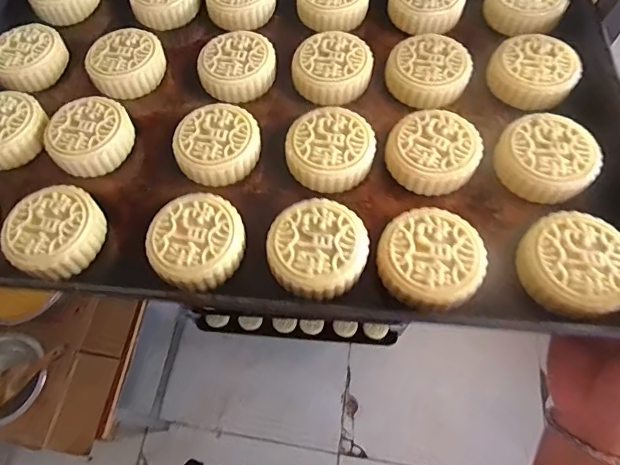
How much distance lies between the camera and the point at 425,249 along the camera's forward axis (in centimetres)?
31.7

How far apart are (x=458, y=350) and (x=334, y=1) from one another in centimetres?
121.6

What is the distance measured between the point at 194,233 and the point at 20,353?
0.889m

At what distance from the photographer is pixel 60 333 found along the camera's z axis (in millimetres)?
1006

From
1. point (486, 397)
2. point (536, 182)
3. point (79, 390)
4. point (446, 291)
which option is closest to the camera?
point (446, 291)

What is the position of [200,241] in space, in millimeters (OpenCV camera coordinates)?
(-79, 7, 319)

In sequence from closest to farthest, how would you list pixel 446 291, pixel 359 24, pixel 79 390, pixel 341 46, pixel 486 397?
pixel 446 291 < pixel 341 46 < pixel 359 24 < pixel 79 390 < pixel 486 397

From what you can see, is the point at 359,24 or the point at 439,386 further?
the point at 439,386

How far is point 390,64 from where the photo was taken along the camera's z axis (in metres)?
0.417

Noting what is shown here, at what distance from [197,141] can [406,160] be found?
0.553 feet

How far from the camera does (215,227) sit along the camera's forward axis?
32.6 cm

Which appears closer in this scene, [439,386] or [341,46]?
[341,46]

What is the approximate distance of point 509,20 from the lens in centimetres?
45.0

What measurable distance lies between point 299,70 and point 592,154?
24.2cm

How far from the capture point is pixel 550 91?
1.304 feet

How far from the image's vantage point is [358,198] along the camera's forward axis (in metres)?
0.372

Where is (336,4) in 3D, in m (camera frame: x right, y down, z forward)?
(0.025, -0.222, 0.444)

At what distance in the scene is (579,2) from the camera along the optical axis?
1.475 ft

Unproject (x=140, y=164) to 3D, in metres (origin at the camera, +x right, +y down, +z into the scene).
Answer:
(-0.154, -0.062, 0.403)

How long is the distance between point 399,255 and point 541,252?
0.097 metres

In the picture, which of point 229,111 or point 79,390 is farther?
point 79,390

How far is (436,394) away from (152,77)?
131.1 centimetres

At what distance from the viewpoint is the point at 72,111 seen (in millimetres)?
378
